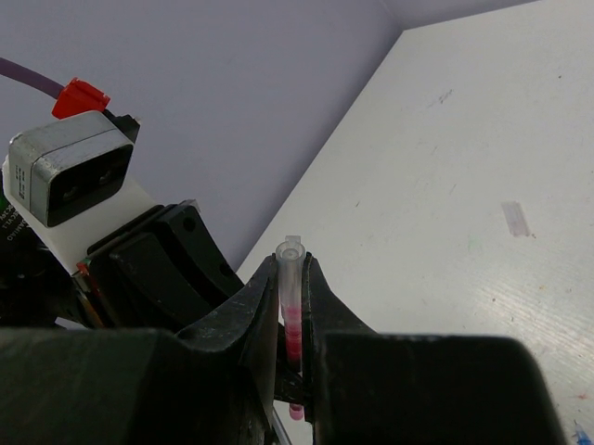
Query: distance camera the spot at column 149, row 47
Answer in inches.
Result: 24.4 in
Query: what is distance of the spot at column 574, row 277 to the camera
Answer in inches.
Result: 12.6 in
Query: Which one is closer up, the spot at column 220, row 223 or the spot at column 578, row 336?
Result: the spot at column 578, row 336
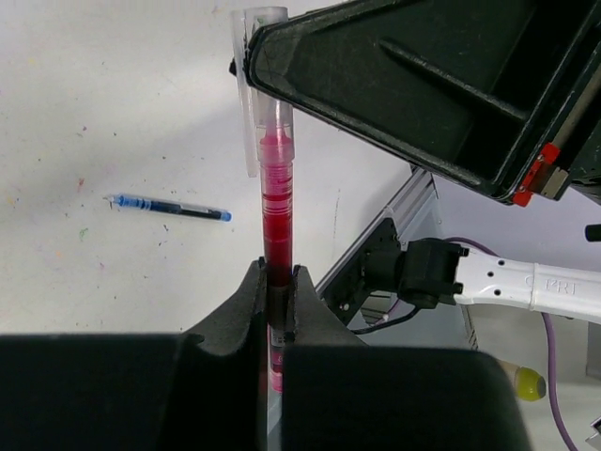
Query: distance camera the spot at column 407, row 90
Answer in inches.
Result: 4.0 in
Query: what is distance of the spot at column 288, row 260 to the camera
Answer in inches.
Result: 4.9 in
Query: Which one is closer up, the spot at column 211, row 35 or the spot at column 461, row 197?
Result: the spot at column 211, row 35
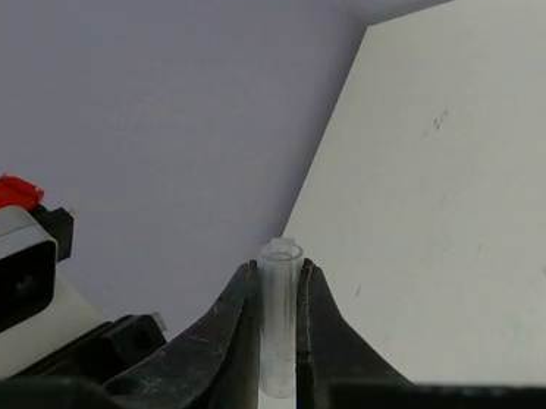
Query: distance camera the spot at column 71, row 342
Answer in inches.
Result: 9.4 in
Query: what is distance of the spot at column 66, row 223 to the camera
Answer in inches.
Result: 9.1 in
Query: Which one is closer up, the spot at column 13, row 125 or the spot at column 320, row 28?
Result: the spot at column 13, row 125
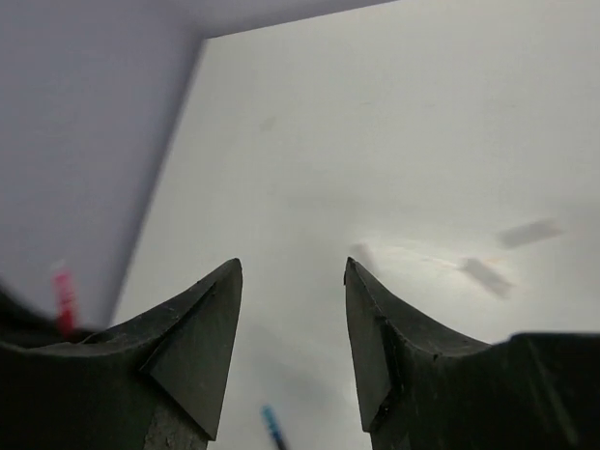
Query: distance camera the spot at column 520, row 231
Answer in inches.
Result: 13.0 in
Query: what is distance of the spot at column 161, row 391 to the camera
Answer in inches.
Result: 2.8 in
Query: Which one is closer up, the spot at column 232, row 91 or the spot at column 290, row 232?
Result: the spot at column 290, row 232
